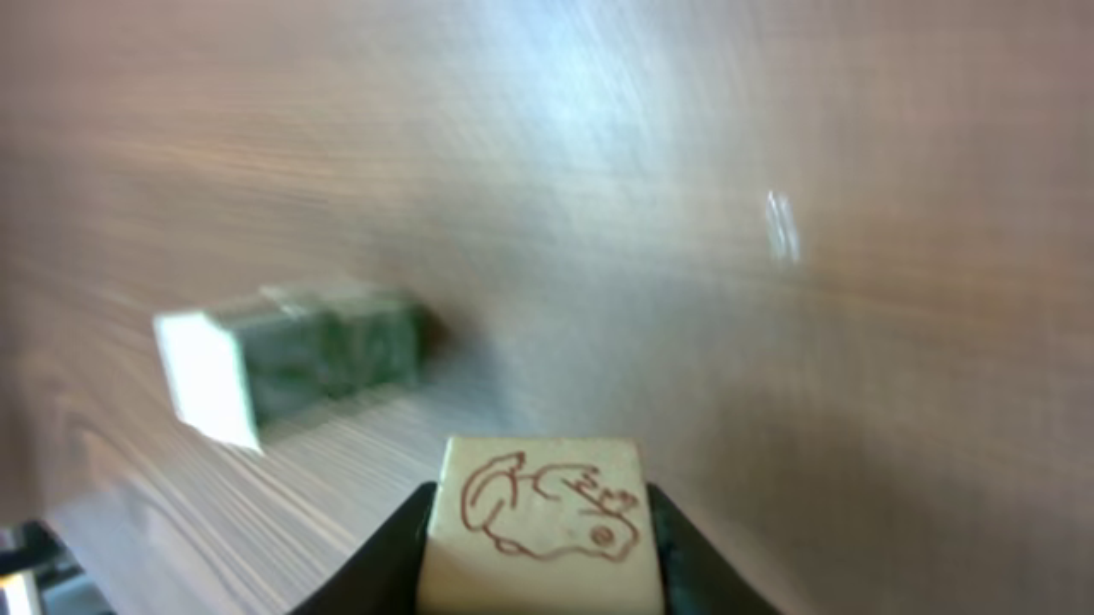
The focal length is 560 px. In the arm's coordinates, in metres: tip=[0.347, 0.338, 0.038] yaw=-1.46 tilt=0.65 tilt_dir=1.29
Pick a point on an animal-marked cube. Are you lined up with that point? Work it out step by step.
Animal-marked cube: pixel (539, 509)
Going straight down, the gripper lands at: (656, 419)
Error right in the image ~ 0.009 m, ignoring height (the point only appears left of the landing spot because of the viewpoint)
Error up in the image ~ 0.010 m, ignoring height (the point only appears below the landing spot because of the viewpoint)
Image right, in the arm's axes = (cos(yaw), sin(yaw)) = (cos(-1.46), sin(-1.46)) = (0.111, -0.994)
Image up, in the arm's axes = (-sin(yaw), cos(yaw)) = (0.994, 0.111)
Move = error right * image right + error up * image up = 0.009 * (0.111, -0.994) + 0.010 * (0.994, 0.111) = (0.011, -0.008) m
Goal = tip + move = (0.347, 0.338) + (0.011, -0.008) = (0.358, 0.330) m
Length of the move = sqrt(0.011**2 + (-0.008)**2) = 0.014 m
Lined up (within 0.02 m)? 0.014 < 0.02, so yes
